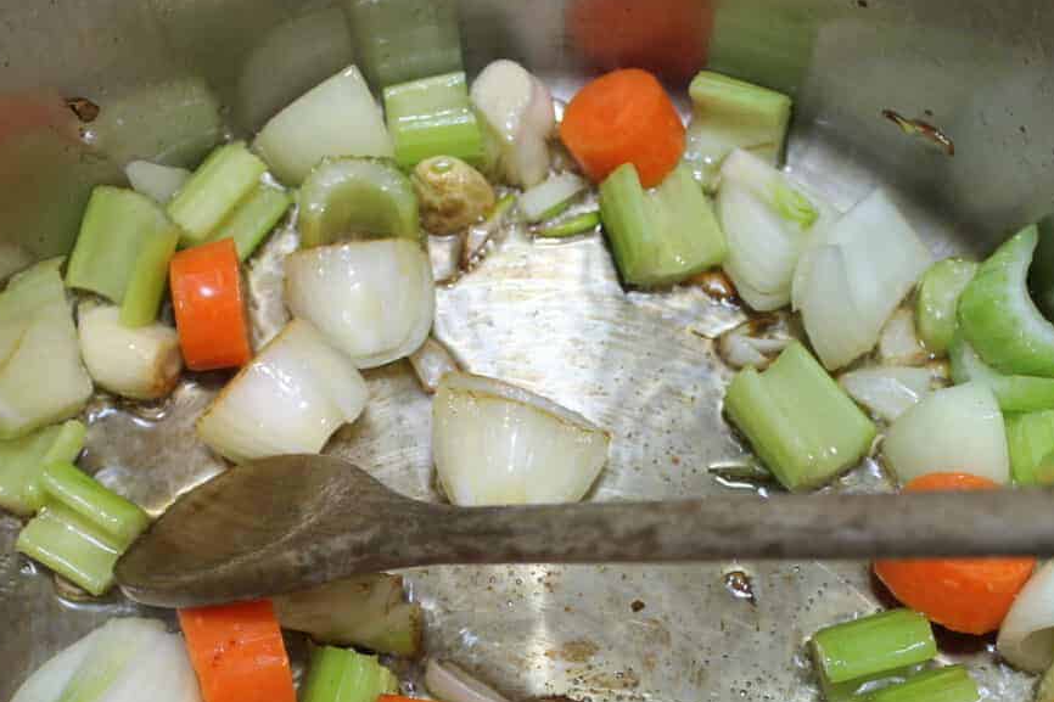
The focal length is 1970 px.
(1) the orange carrot chunk at (957, 577), width
Report lengths in centimetres.
Solution: 3
